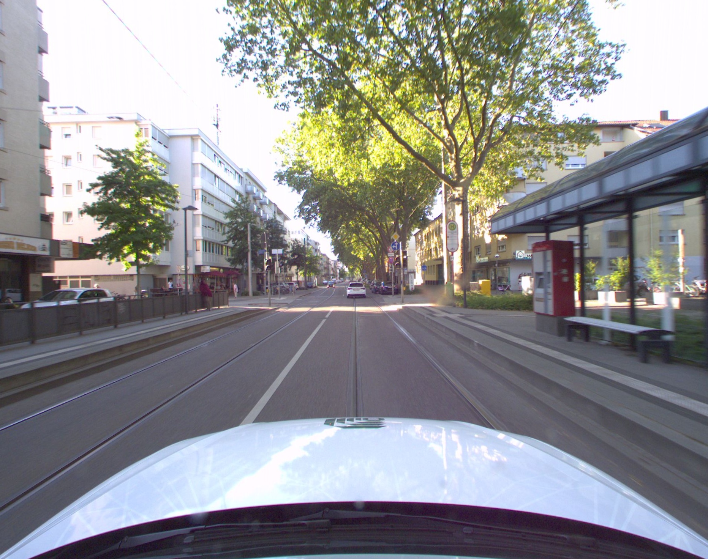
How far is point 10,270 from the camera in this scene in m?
18.3

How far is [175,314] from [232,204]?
37.6 meters

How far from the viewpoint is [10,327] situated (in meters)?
7.64

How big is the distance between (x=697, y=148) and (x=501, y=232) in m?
4.80

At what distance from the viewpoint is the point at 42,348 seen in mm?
7711

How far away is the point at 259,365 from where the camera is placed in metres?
6.87

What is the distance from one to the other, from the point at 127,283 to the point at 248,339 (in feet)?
102

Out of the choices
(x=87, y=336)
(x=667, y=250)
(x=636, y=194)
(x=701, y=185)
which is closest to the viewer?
(x=701, y=185)

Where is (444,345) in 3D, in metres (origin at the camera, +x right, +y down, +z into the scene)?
(2.02, 1.47, 8.31)

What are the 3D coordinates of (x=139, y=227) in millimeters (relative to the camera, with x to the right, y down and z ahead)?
(-11659, -2791, 19847)

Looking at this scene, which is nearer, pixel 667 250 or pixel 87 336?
pixel 667 250

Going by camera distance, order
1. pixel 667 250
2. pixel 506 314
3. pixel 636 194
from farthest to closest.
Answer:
1. pixel 506 314
2. pixel 636 194
3. pixel 667 250

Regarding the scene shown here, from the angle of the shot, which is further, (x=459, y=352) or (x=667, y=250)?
(x=459, y=352)

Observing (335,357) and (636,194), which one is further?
(335,357)

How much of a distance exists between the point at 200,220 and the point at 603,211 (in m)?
39.0

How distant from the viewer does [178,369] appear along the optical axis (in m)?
6.79

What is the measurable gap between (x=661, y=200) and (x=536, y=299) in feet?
11.0

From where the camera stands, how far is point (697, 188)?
15.9 feet

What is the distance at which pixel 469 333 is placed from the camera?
26.2 ft

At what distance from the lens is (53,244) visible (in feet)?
57.2

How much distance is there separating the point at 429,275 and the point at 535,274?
2777 inches

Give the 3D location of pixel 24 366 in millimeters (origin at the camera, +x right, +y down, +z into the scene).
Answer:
(-5166, 1337, 5708)

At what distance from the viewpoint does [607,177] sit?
4.65 metres
